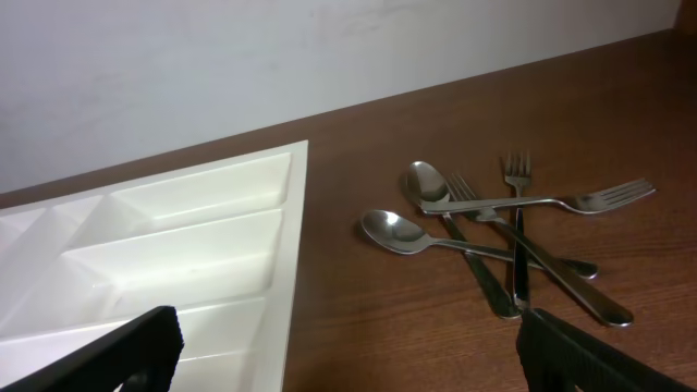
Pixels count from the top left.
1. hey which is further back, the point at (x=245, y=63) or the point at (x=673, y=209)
Farther: the point at (x=245, y=63)
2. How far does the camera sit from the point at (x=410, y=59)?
I'd estimate 0.572 m.
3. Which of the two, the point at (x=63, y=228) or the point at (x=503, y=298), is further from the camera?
The point at (x=63, y=228).
